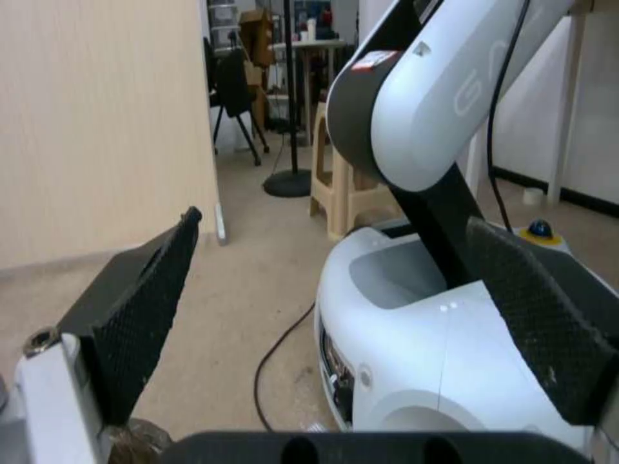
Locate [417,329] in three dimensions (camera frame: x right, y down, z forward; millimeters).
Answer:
(155, 107, 454)

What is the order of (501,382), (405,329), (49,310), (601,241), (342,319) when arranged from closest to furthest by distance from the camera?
(501,382)
(405,329)
(342,319)
(49,310)
(601,241)

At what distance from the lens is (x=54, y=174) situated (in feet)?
3.832

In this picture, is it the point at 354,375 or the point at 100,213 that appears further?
the point at 100,213

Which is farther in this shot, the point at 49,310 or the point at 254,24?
the point at 254,24

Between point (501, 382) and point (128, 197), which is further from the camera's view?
point (128, 197)

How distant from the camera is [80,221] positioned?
4.040ft

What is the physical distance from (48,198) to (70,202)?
0.073 metres

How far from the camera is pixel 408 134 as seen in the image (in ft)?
1.219

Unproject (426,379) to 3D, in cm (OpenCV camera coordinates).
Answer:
(15.3, 14.7, 41.1)

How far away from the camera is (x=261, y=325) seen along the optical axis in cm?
88.5

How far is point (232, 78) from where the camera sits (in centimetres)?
214.6

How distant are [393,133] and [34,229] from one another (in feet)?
4.654

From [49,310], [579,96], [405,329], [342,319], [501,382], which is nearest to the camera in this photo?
[501,382]

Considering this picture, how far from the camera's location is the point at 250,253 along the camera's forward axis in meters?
1.235

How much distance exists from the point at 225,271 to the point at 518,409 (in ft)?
3.083

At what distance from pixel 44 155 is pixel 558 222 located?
2.059 m

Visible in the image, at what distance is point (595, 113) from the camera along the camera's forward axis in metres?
1.339

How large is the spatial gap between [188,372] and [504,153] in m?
1.805

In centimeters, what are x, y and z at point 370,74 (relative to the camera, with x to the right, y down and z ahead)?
(8.0, -15.8, 42.0)

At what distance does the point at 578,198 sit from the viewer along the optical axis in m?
1.435

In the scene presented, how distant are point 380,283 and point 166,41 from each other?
3.514 ft

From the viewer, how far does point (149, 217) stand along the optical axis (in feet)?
4.283
